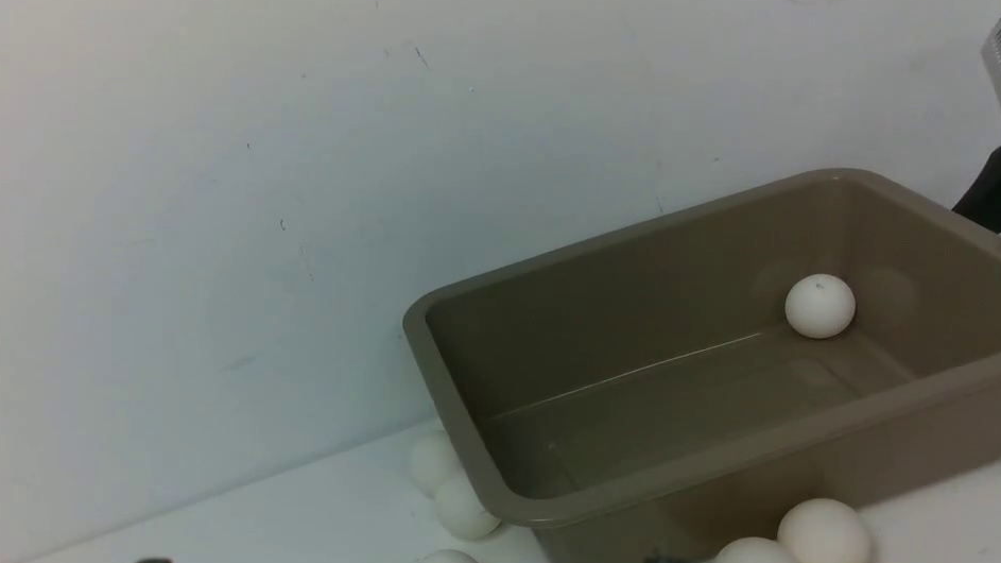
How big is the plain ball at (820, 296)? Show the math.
Physical size: about 4.1 cm
Edges: (820, 274), (820, 338)
Apparent size = 338 - 274 = 64 px
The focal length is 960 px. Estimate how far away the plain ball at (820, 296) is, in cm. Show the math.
Depth = focal length * physical size / apparent size = 960 * 4.1 / 64 = 61.5 cm
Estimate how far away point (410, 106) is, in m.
0.550
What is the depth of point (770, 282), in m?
0.642
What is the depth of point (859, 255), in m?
0.614
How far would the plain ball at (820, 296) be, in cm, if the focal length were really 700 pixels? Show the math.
Depth = focal length * physical size / apparent size = 700 * 4.1 / 64 = 44.8 cm
